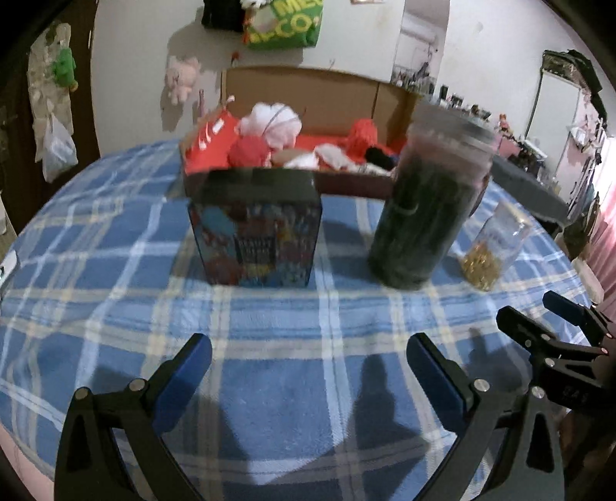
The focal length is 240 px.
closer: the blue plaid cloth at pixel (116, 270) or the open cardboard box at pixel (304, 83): the blue plaid cloth
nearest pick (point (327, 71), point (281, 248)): point (281, 248)
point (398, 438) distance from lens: 0.09 m
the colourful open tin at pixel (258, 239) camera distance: 0.12 m
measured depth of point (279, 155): 0.29 m
